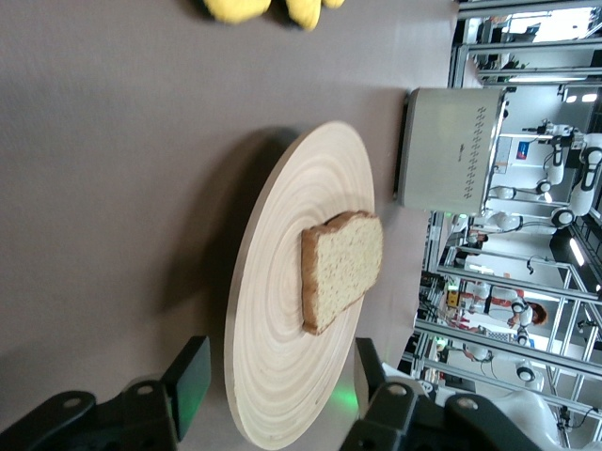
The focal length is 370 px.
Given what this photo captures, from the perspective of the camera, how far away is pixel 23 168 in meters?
0.14

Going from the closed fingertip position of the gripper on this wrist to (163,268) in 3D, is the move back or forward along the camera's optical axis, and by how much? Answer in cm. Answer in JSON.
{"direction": "forward", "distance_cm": 5.6}

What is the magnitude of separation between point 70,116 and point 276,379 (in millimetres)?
268

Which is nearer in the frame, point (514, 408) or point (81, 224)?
point (81, 224)

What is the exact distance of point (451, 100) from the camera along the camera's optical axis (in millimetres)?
688

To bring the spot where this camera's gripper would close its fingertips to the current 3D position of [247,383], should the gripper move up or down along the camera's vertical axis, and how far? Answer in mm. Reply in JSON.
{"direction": "down", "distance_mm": 54}

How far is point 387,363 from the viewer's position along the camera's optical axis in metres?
1.05

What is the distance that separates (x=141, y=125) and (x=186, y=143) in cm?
3.4

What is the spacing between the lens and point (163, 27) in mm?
193

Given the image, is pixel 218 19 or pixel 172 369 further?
pixel 218 19

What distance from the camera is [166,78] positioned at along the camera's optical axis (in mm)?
200

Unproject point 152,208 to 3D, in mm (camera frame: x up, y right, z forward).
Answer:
(12, -86, 207)

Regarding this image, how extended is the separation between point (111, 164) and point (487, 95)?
26.67 inches

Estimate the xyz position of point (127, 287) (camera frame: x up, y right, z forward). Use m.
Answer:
(-0.032, -0.097, 0.199)

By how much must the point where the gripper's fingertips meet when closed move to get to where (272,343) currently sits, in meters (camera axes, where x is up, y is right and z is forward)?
(-0.041, -0.018, 0.165)

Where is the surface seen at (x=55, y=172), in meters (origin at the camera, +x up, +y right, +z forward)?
(0.025, -0.107, 0.156)

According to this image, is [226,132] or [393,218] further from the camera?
[393,218]

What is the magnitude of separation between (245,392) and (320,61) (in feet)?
1.02

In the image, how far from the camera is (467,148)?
0.68 metres

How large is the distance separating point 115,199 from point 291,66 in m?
0.20

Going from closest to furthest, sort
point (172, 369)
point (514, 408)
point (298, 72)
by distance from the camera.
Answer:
point (172, 369) < point (298, 72) < point (514, 408)

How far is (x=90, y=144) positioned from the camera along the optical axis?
0.551 feet

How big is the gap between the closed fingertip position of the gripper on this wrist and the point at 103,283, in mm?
101

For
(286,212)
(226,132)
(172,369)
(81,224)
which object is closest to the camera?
(172,369)

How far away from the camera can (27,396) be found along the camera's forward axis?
160mm

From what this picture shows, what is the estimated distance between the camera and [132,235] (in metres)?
0.20

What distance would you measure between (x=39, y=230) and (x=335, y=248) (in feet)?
0.89
